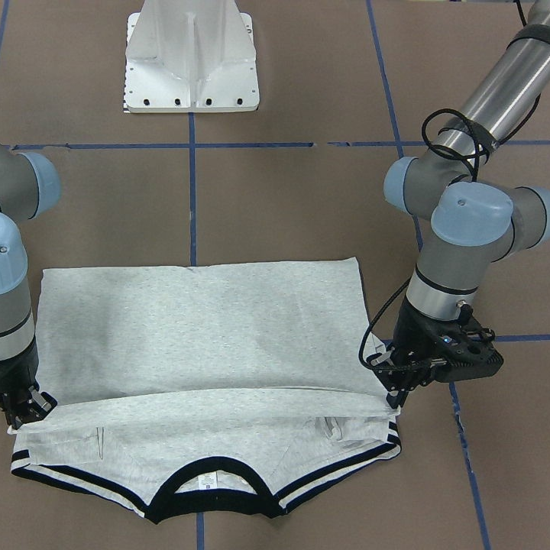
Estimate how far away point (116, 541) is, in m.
0.72
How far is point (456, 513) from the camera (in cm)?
74.6
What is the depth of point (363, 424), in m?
0.77
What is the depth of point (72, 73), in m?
1.06
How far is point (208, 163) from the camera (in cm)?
98.0
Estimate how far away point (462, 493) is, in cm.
75.7
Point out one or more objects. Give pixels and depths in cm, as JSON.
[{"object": "grey cartoon print t-shirt", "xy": [238, 391], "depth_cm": 76.2}]
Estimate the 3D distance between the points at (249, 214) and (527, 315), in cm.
50.1
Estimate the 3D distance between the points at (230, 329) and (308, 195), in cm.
30.0
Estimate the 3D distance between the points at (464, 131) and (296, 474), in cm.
53.1
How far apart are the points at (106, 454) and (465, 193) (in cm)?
58.5
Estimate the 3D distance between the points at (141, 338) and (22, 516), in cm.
29.4
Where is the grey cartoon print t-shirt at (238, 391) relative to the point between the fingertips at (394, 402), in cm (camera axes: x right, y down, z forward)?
-22.6, -1.7, -0.3
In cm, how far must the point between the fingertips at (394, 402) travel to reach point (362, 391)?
4.7
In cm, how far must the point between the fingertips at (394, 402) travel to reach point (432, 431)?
9.2
